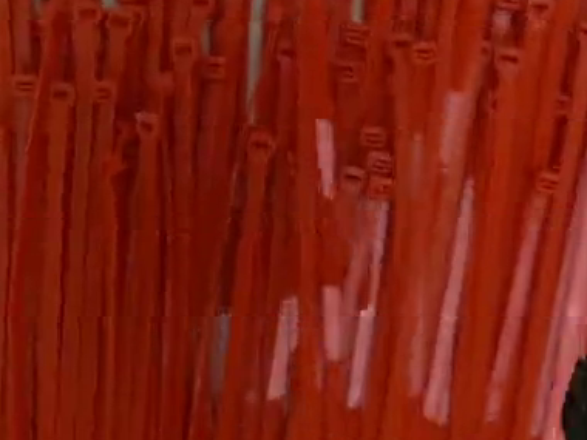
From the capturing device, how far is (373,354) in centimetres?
22.2

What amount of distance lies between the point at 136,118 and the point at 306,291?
3.32 inches

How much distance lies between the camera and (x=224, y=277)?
0.717 feet

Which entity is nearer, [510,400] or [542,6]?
[542,6]

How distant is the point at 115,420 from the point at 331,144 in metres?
0.127

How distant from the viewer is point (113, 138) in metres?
0.209

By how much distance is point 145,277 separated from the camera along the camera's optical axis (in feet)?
0.710

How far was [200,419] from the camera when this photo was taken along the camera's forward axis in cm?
22.3

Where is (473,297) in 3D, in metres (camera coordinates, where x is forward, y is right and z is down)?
(0.222, 0.065, 0.028)

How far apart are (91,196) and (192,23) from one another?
7.1 cm

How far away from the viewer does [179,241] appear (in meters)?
0.215

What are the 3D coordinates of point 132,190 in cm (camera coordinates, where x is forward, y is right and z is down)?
(21.2, -5.7, -1.1)

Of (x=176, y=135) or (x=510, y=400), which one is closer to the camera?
(x=176, y=135)

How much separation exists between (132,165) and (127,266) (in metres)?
0.036

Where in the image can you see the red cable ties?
(318,246)

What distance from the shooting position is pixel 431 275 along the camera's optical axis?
219mm

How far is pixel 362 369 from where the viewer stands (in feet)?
0.728
